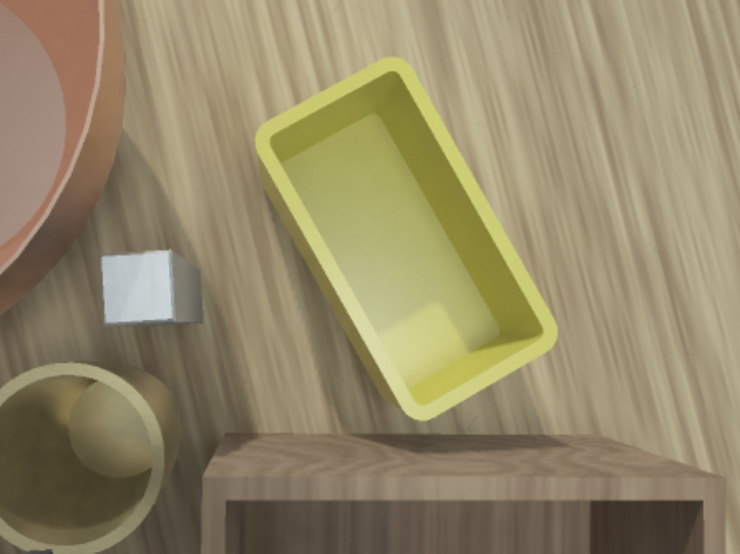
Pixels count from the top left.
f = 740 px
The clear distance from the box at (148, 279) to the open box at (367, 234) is 4 cm.
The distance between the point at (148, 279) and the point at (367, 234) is 10 cm.
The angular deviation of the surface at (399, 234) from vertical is 90 deg.
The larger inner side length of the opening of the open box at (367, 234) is 10 cm.
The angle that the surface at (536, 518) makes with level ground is 0 deg.
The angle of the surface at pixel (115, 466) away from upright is 90 deg.
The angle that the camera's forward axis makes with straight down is 8 deg.
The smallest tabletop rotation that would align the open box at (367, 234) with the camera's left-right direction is 60 deg.
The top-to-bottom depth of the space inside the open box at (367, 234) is 5 cm.
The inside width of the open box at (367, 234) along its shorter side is 5 cm.
